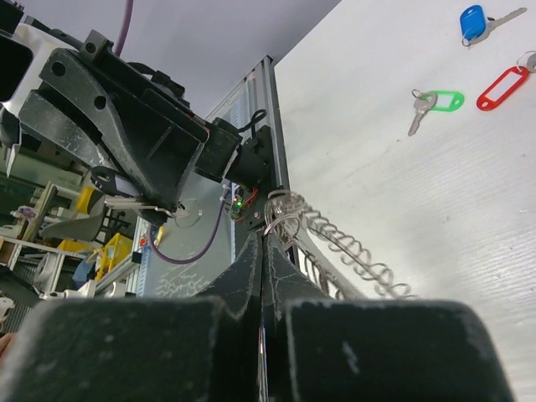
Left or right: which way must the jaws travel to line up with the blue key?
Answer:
right
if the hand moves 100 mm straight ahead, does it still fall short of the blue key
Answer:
Yes.
